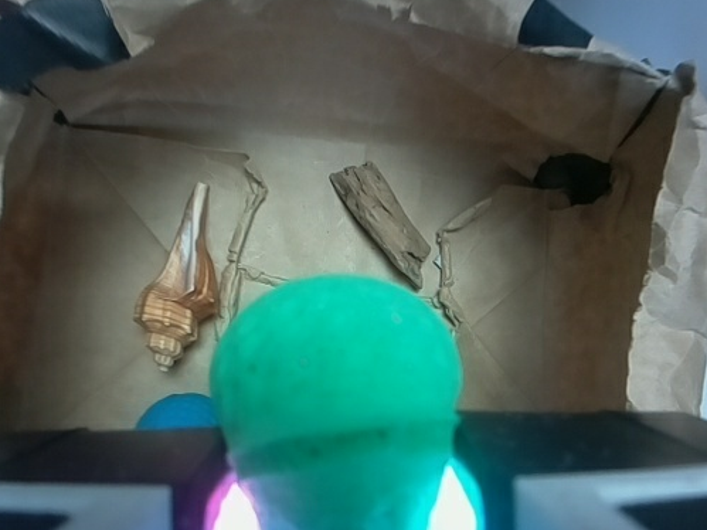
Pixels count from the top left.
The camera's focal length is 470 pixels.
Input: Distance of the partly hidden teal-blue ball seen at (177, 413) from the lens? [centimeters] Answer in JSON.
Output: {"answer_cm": 17.8}
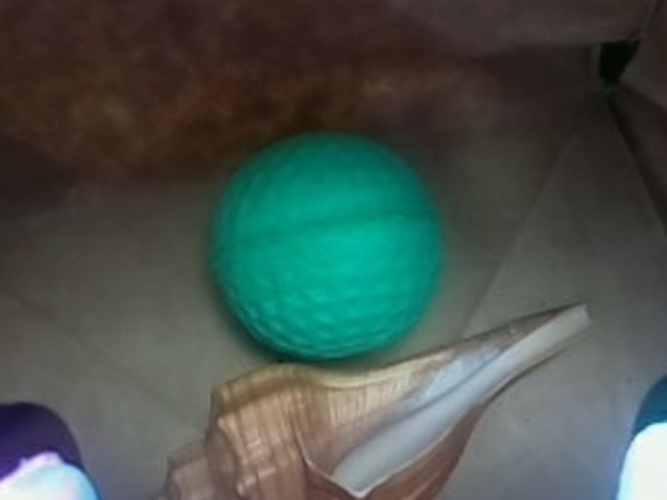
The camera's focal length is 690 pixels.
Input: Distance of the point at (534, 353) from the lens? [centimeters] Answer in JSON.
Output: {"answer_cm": 13.2}
